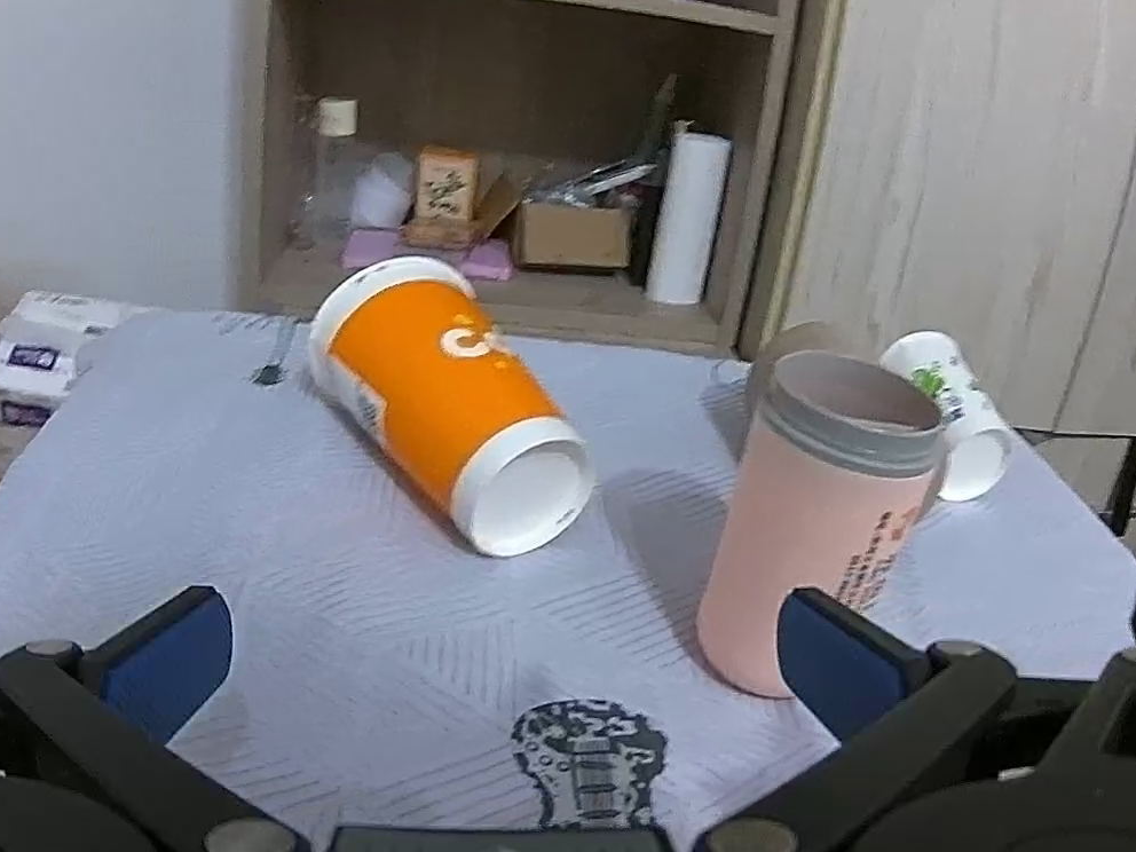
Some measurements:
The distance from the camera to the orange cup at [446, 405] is 34.3 centimetres.
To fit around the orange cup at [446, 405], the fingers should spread 6.9 centimetres.
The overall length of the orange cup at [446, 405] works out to 15.4 centimetres.
